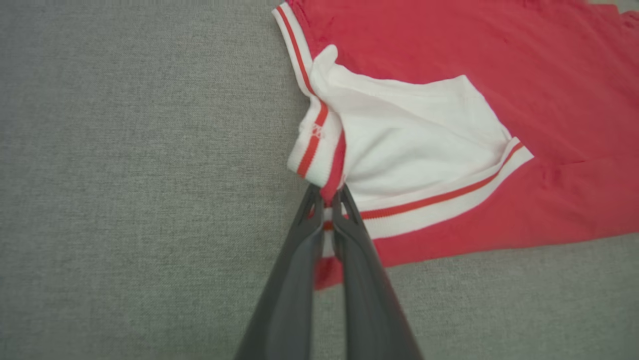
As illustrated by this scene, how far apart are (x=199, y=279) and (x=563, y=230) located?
23.2 centimetres

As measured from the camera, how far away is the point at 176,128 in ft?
0.477

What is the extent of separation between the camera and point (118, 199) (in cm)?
13.0

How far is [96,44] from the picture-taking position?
158mm

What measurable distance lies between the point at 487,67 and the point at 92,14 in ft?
0.995

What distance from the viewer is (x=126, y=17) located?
0.551 ft

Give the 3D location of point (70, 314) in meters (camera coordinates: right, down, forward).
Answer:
(-0.124, 0.072, 0.114)

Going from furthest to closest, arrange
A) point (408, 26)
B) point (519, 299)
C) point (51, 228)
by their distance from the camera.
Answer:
point (408, 26) > point (519, 299) > point (51, 228)

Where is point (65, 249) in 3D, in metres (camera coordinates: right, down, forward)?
(-0.132, 0.041, 0.121)

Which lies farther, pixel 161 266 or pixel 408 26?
pixel 408 26

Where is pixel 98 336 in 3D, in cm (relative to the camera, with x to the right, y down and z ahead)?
(-10.9, 8.1, 11.4)

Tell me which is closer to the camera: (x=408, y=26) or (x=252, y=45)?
(x=252, y=45)

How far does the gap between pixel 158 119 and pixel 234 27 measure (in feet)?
0.281

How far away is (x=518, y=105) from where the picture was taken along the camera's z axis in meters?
0.182

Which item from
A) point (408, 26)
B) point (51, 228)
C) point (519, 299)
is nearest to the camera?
point (51, 228)

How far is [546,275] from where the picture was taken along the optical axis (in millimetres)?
149

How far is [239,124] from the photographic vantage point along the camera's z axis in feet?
0.495

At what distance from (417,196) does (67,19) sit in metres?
0.269

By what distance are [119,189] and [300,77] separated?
12.5 cm

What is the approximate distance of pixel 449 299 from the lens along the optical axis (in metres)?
0.138

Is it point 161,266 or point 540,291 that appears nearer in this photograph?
point 161,266

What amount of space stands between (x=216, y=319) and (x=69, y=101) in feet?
0.517

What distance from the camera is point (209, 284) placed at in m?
0.126
